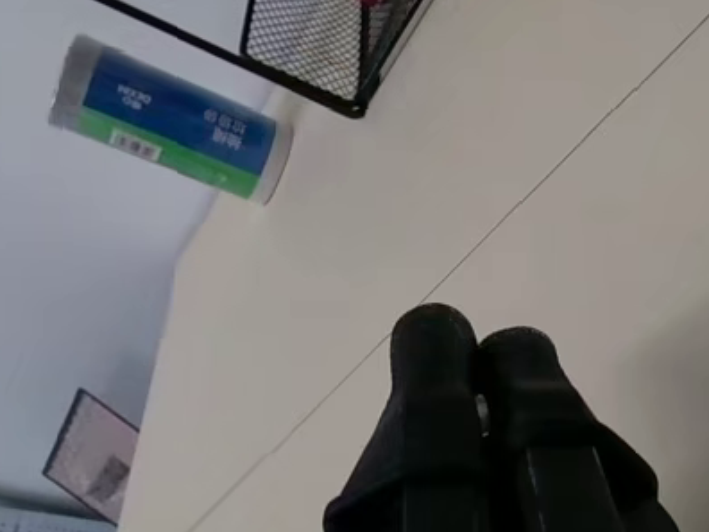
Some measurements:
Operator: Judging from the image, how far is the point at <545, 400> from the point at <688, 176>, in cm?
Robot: 8.4 cm
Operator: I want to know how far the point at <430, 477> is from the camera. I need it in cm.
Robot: 6.4 cm
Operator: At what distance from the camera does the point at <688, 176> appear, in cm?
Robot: 13.7 cm
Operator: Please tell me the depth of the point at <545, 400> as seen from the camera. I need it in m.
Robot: 0.074 m
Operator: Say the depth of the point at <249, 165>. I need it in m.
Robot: 0.476 m
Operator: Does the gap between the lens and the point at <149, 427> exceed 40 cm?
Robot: yep
